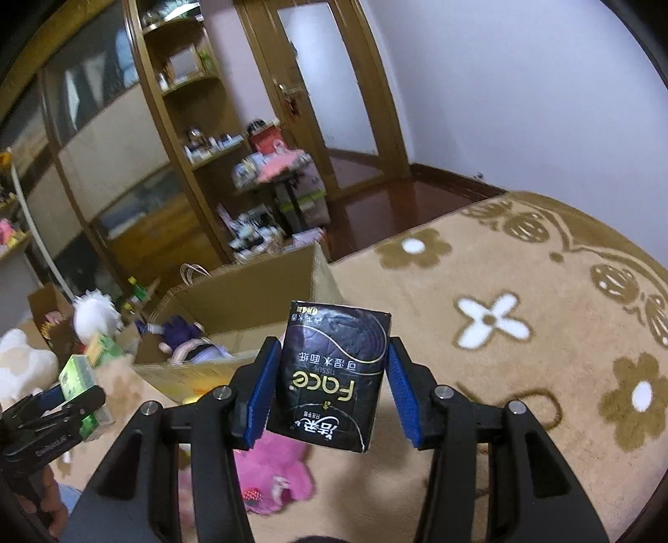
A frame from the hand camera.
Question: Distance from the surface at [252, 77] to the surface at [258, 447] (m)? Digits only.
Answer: 1.899

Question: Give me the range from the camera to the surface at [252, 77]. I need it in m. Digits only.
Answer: 1.273

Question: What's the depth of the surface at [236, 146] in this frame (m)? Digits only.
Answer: 1.104

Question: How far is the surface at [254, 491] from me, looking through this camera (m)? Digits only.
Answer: 0.143

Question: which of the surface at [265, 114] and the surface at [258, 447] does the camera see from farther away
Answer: surface at [265, 114]

